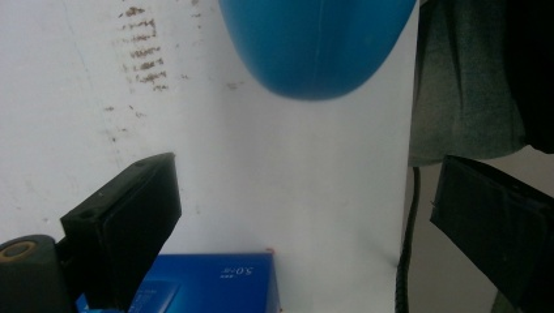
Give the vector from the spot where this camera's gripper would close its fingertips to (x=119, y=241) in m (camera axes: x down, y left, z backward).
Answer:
(0.013, 0.047, 0.047)

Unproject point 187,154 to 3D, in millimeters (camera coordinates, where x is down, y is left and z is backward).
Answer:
(-2, 92, -289)

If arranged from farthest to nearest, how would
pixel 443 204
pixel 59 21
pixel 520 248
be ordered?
pixel 59 21, pixel 443 204, pixel 520 248

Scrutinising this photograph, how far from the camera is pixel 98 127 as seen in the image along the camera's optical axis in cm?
28.5

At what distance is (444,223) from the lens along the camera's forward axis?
91 mm

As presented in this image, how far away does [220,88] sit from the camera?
0.861 ft

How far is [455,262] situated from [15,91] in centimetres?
136.3

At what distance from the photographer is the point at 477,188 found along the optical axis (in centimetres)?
7.7

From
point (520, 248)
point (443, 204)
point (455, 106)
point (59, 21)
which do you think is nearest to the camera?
point (520, 248)

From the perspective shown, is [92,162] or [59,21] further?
[92,162]

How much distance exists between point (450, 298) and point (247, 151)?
1.31 metres

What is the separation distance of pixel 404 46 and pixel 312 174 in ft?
0.46

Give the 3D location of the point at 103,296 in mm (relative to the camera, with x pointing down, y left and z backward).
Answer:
(32, 40, -65)

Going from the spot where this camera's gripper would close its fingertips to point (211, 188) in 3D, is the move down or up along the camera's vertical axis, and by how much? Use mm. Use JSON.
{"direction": "down", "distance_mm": 26}

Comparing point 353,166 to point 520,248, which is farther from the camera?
point 353,166

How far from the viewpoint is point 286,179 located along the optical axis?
11.48 inches

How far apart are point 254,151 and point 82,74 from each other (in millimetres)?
178

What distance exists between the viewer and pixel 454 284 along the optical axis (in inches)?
45.41

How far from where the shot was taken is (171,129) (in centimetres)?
28.1

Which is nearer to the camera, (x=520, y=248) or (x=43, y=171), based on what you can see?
(x=520, y=248)

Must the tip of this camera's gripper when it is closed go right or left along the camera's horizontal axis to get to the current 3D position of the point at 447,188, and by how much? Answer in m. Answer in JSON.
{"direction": "right", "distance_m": 0.044}

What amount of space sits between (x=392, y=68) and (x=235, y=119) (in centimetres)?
14.8

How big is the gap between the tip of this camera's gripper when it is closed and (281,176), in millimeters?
178

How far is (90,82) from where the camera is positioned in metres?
0.27

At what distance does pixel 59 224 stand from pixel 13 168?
7.9cm

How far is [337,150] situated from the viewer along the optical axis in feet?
0.91

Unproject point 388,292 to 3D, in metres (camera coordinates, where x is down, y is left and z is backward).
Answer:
(0.163, -0.133, -0.338)
